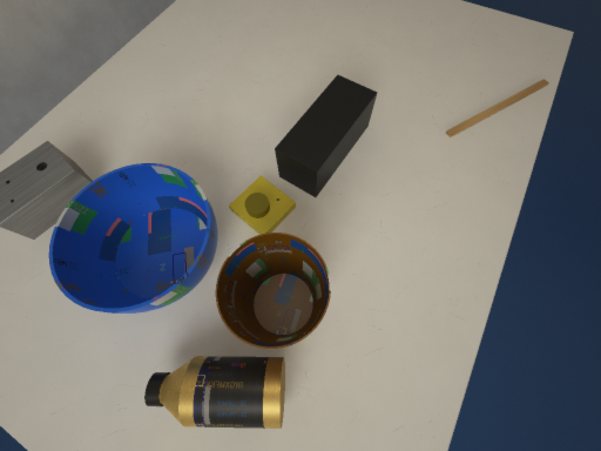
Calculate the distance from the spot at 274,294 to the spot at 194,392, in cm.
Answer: 13
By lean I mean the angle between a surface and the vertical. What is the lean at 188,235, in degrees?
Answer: 90
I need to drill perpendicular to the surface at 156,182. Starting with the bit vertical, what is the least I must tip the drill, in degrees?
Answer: 79
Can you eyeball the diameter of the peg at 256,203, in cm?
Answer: 3
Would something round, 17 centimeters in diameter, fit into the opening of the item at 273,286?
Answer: No
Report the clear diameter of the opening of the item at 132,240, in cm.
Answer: 16
